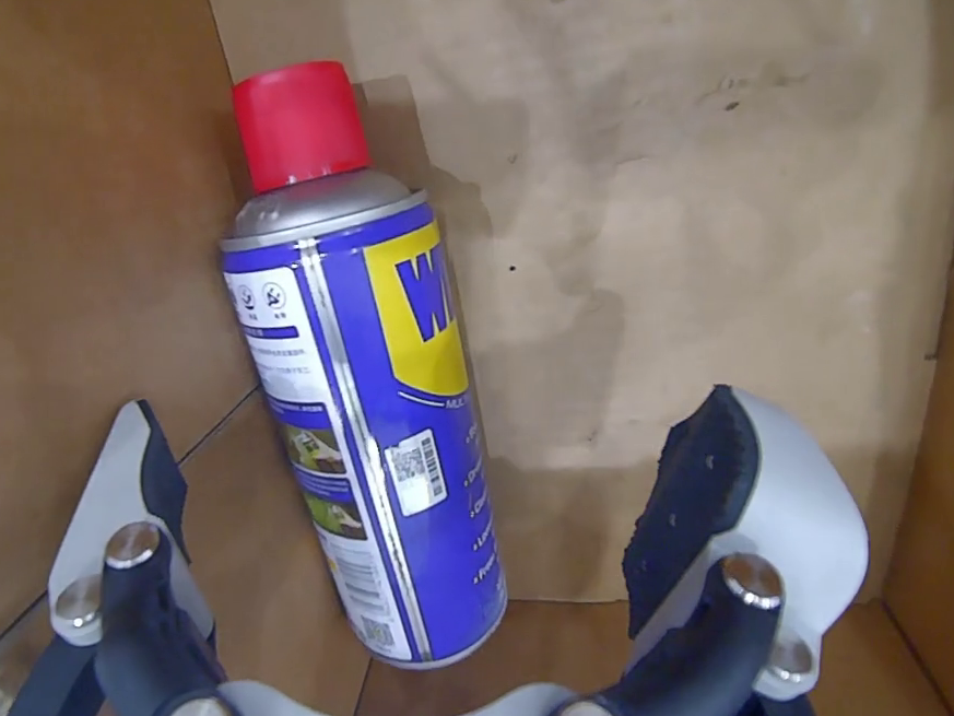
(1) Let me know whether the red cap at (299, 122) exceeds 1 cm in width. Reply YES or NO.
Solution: YES
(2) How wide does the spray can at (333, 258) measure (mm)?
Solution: 59 mm
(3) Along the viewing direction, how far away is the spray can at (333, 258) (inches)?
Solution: 5.1 in
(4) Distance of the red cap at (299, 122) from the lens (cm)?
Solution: 13.0 cm
